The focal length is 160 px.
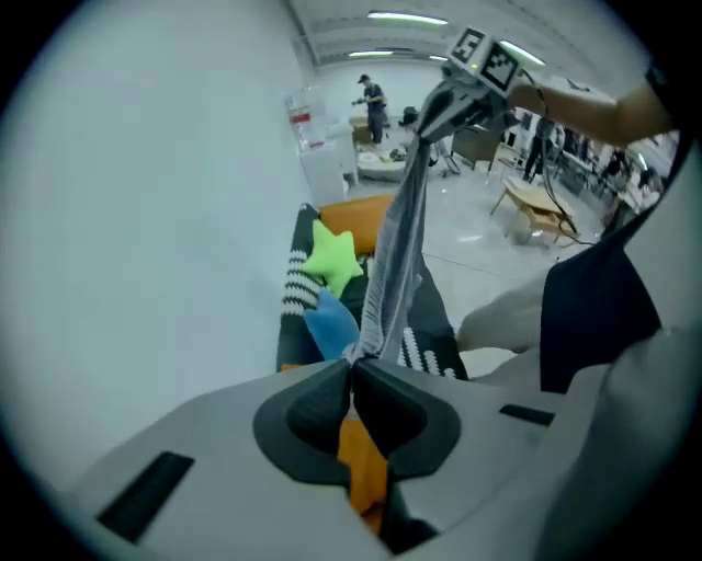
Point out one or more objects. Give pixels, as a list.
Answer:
- shorts (395, 240)

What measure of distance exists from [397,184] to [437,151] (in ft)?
3.274

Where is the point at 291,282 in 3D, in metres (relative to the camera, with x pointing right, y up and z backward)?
(-0.249, -0.015, -0.691)

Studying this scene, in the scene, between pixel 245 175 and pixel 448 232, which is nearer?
pixel 245 175

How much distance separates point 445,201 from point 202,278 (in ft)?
8.707

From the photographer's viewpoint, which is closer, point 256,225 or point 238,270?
point 238,270

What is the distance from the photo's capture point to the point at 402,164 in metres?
2.235

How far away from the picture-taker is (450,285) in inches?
53.85

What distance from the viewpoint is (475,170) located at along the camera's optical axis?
8.211 ft

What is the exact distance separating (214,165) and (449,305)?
1636 millimetres

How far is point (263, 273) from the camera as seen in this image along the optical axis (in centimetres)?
54.6

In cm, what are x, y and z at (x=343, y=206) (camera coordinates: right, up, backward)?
(-3.6, 49.0, -107.4)

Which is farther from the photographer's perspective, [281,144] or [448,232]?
[448,232]

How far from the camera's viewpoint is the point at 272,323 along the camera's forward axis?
538mm

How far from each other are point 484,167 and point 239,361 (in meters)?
4.653

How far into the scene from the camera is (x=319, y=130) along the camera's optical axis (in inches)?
42.36

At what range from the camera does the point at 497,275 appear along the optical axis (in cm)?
132.5

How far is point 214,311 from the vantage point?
31.3 cm
